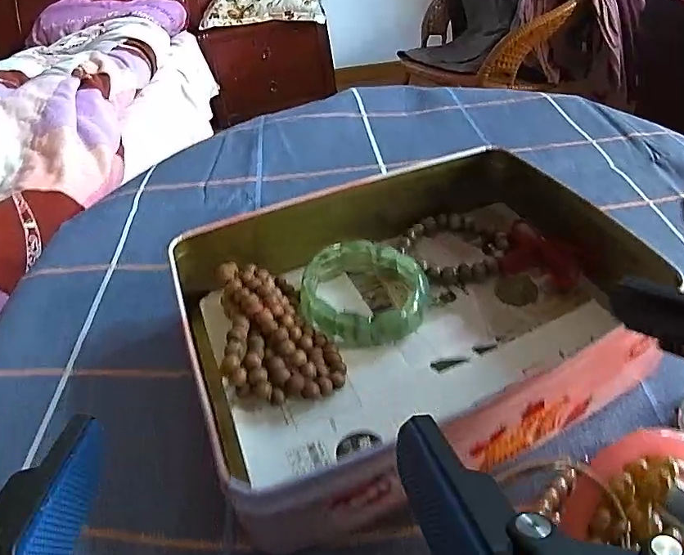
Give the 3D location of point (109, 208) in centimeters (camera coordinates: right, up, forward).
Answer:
(-17.1, 5.3, 34.4)

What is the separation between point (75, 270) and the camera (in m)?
0.289

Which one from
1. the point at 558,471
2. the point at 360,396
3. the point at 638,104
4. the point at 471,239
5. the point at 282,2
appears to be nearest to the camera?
the point at 558,471

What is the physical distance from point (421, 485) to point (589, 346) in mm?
93

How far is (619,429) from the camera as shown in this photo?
7.12 inches

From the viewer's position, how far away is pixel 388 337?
0.228 metres

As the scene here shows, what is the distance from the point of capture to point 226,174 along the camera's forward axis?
369mm

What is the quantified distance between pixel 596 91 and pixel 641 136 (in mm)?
809

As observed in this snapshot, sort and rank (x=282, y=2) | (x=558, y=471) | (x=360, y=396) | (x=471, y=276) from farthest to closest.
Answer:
1. (x=282, y=2)
2. (x=471, y=276)
3. (x=360, y=396)
4. (x=558, y=471)

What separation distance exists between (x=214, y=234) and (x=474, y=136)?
247mm

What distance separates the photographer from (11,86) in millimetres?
1211

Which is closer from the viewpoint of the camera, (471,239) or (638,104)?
(471,239)

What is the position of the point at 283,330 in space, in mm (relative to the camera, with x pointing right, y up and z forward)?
(-25, -23, 214)

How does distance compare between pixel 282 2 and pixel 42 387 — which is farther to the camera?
pixel 282 2

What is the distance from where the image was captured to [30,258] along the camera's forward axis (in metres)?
0.489

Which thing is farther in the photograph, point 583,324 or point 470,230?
point 470,230

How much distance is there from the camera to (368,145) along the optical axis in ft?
1.298

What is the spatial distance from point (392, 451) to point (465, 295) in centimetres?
12.9

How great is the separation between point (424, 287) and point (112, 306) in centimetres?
17.0

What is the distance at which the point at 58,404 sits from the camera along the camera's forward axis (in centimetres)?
20.4

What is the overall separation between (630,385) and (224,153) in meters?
0.333

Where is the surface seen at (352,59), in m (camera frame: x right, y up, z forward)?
(0.083, 1.078, 2.341)

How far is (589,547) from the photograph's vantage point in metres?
0.073
